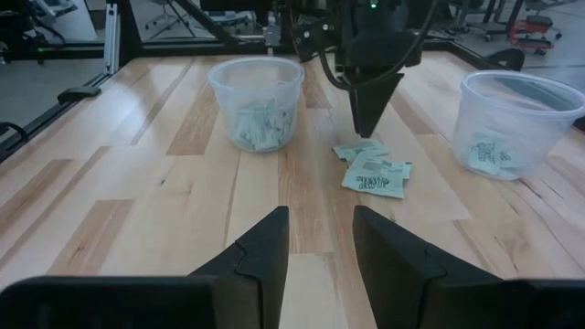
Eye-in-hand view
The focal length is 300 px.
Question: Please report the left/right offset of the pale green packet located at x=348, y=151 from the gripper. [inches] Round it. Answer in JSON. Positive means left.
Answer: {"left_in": -2}

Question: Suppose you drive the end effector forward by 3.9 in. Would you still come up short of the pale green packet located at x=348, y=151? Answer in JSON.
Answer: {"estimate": true}

